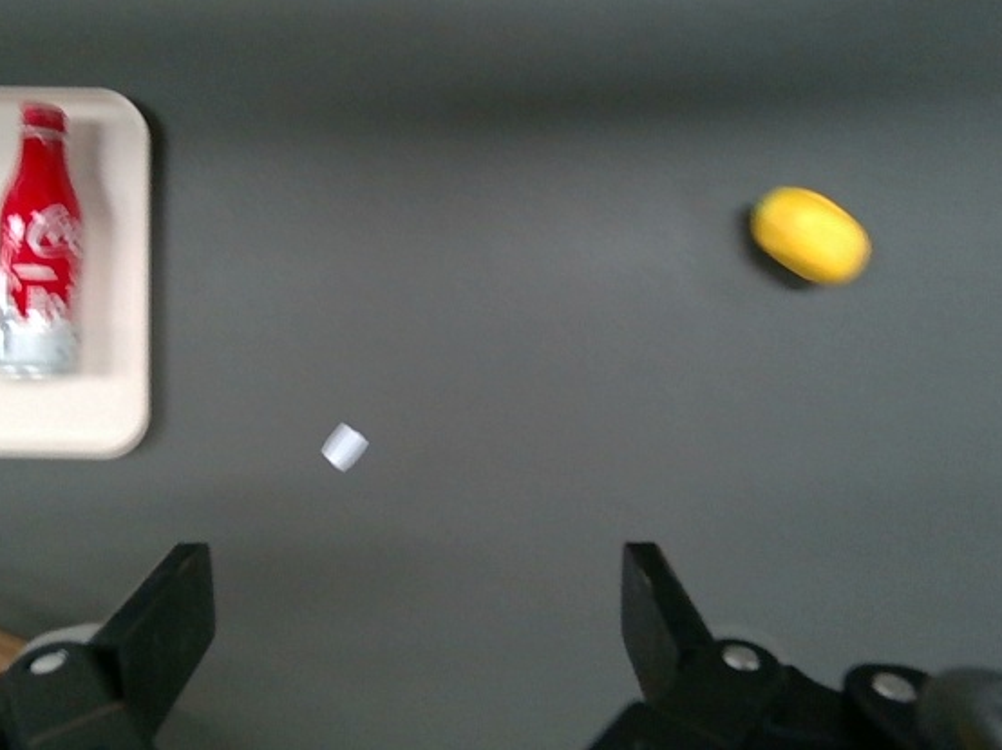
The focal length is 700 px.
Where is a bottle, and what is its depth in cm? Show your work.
Position in the image: (40, 225)
Endpoints: (34, 377), (43, 104)
Span in pixels = sqrt((43 - 34)^2 + (377 - 104)^2) = 273 px
Real span: about 19.5 cm
Depth = focal length * real span / span in pixels = 700 * 19.5 / 273 = 50.0 cm
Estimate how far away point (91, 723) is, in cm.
7.7
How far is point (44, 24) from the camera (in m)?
0.517
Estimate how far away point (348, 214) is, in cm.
52.1
